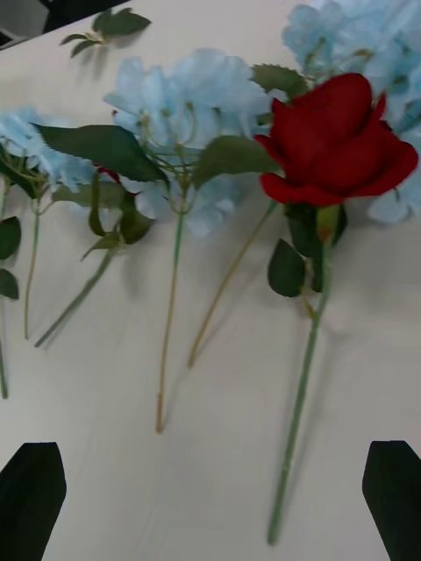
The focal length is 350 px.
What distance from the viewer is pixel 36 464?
3.38 inches

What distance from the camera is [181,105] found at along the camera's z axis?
0.293 metres

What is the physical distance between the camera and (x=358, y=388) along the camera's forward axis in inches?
9.40

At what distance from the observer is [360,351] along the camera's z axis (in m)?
0.243

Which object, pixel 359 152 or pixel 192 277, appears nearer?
pixel 359 152

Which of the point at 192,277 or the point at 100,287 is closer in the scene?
the point at 192,277

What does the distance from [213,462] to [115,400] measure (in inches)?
5.02

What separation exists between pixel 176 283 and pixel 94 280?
0.126m

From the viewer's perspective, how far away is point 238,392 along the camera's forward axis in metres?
0.287

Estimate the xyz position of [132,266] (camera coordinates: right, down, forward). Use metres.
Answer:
(-0.082, -0.016, 0.384)

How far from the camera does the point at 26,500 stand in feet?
0.260

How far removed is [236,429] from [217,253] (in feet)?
0.508

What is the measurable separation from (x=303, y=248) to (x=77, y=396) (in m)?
0.299

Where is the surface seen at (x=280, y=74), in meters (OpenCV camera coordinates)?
(0.066, -0.184, 0.304)

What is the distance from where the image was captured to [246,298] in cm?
29.9

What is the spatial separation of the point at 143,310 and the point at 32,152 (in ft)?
0.621

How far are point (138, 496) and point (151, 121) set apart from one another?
34.6 centimetres

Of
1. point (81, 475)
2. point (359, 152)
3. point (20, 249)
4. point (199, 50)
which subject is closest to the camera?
point (359, 152)

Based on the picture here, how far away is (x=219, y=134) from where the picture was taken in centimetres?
29.5

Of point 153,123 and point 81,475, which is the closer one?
point 153,123

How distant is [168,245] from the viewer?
14.19 inches

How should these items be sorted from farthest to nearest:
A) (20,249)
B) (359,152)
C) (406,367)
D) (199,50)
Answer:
1. (20,249)
2. (199,50)
3. (406,367)
4. (359,152)

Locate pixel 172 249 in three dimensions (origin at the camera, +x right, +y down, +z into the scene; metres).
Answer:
(-0.035, -0.033, 0.356)
